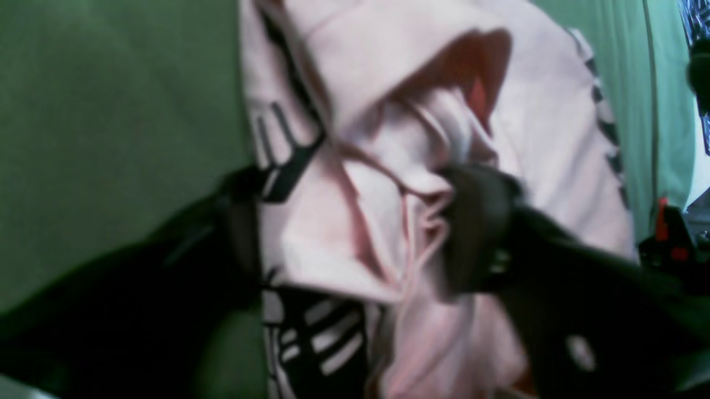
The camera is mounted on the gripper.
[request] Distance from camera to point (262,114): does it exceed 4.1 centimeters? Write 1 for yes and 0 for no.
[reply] 1
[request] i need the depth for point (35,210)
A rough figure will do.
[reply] ~8 centimeters
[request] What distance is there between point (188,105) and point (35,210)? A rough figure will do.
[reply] ~5 centimeters
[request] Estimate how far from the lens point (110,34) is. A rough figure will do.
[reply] ~8 centimeters
